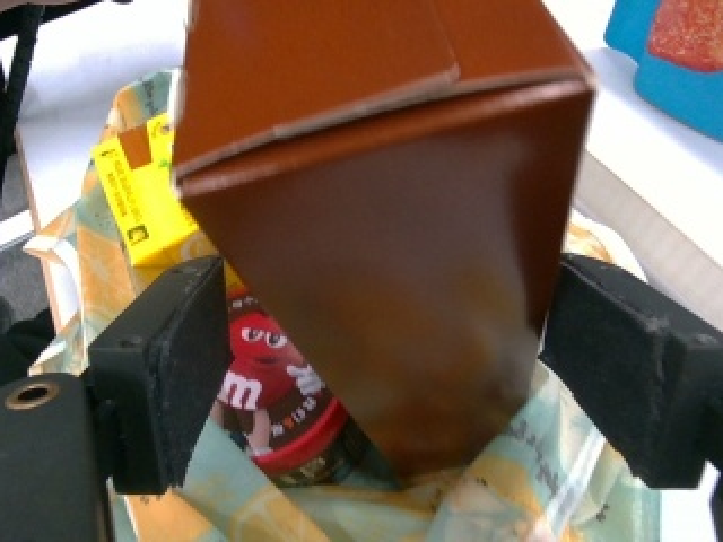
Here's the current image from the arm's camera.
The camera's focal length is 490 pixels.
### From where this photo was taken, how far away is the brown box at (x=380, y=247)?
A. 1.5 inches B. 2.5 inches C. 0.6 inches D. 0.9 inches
B

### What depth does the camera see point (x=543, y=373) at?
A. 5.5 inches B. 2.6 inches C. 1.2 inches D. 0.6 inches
A

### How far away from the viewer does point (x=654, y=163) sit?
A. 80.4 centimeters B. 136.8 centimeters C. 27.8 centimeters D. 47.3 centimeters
C

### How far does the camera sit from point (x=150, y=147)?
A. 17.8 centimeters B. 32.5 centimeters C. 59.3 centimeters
A

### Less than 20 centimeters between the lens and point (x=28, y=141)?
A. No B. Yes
A

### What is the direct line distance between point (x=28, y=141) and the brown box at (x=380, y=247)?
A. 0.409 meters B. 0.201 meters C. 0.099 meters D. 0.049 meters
A

